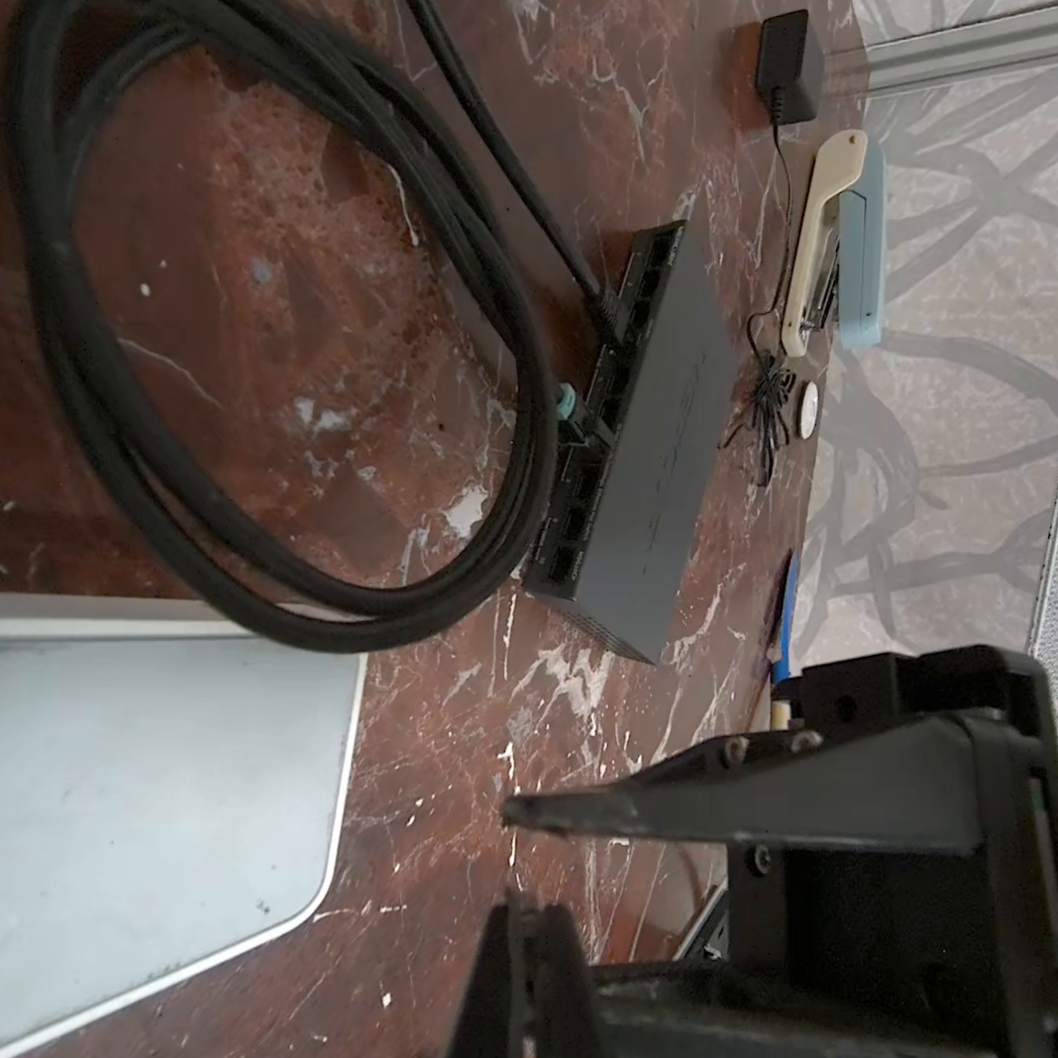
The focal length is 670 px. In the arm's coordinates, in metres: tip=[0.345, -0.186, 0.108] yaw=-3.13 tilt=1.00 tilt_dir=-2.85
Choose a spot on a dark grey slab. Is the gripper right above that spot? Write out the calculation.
Dark grey slab: at (655, 435)
Going straight down, the gripper lands at: (209, 783)
Gap right in the picture ≈ 0.204 m
Gap up in the picture ≈ 0.056 m
Picture right, in the arm's axes = (cos(yaw), sin(yaw)) = (cos(-3.13), sin(-3.13)) = (-1.000, -0.012)
Picture up, in the arm's axes = (-sin(yaw), cos(yaw)) = (0.012, -1.000)
Move = gap right · picture right + gap up · picture up = 0.204 · (-1.000, -0.012) + 0.056 · (0.012, -1.000) = (-0.203, -0.058) m
Target = tip + move = (0.345, -0.186) + (-0.203, -0.058) = (0.142, -0.244) m
Distance to move = √((-0.203)² + (-0.058)²) = 0.211 m
Lined up (within 0.02 m)? 0.211 ≥ 0.02, so no
